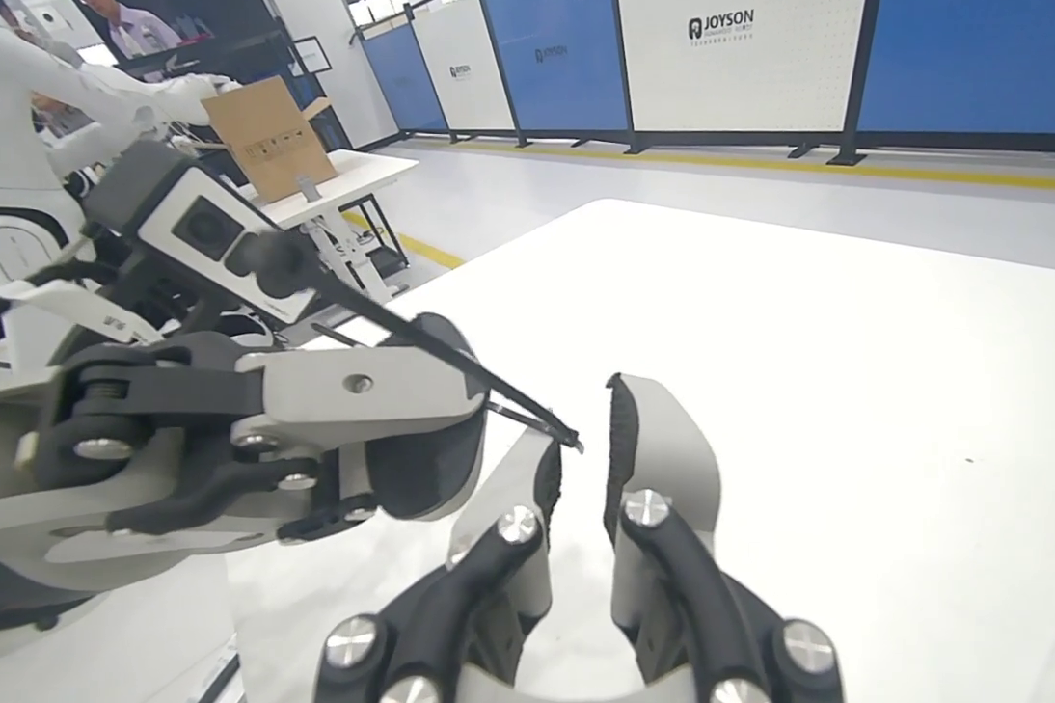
the cardboard box located at <268, 141> width estimate ... 0.23 m
distance camera to the cardboard box located at <268, 141> ... 1.23 m
